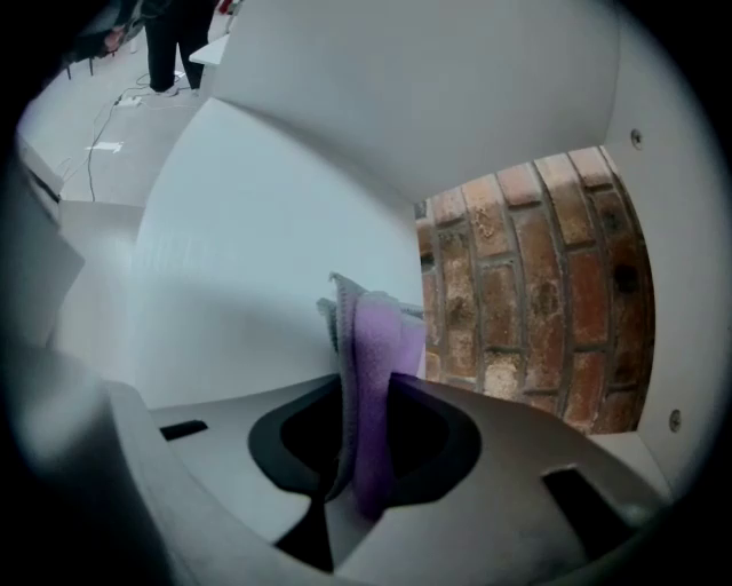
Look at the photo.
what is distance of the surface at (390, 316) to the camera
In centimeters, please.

Around 10.1 cm.

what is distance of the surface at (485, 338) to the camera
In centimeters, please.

Around 21.2 cm.

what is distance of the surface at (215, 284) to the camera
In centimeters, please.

Around 6.5 cm.

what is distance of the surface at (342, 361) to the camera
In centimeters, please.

Around 9.2 cm.

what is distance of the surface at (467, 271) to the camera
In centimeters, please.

Around 23.5 cm.

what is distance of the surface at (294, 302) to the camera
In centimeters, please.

Around 9.3 cm.

